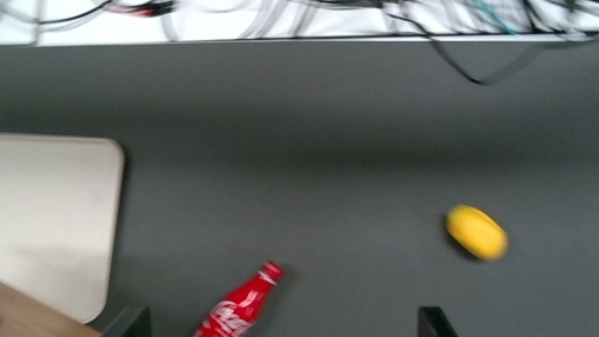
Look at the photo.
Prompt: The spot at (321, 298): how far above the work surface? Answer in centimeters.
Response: 0.0 cm

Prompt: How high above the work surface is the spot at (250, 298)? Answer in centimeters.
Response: 4.0 cm

